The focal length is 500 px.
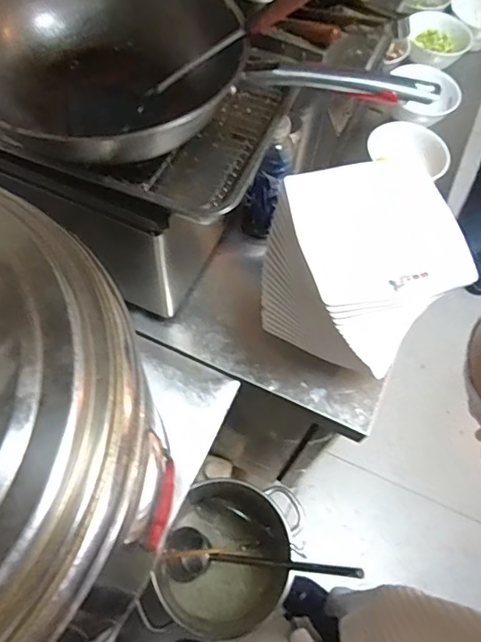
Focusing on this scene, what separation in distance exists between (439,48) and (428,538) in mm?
1243

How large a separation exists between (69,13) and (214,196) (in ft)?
1.097

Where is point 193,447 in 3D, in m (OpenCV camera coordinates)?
(-0.068, 0.182, 0.715)

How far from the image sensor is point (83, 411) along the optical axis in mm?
342

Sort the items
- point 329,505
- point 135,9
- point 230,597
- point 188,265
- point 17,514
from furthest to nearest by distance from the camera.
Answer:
point 329,505
point 230,597
point 188,265
point 135,9
point 17,514

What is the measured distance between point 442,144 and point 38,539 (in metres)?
0.878

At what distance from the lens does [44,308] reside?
366 mm

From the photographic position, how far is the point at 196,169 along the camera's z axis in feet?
2.033

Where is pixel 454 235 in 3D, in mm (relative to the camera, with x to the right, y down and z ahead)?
(262, -104, 607)

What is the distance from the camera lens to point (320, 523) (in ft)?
4.632

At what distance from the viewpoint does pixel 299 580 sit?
1.268m

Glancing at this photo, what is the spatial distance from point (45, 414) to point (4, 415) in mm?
25

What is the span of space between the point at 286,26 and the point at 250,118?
0.194 meters

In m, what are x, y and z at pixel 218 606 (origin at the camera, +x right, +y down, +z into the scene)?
(-0.053, 0.682, 1.188)

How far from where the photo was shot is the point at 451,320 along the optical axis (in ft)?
5.858

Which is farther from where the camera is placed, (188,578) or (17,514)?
(188,578)

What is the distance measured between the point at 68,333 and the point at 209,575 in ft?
3.421

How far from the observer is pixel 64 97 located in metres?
0.631

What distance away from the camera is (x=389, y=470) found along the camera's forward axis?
1.468 m

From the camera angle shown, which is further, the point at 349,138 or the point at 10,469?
the point at 349,138

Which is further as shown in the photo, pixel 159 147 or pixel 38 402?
pixel 159 147

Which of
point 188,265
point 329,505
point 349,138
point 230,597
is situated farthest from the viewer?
point 329,505

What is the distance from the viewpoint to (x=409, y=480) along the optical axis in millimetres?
1472
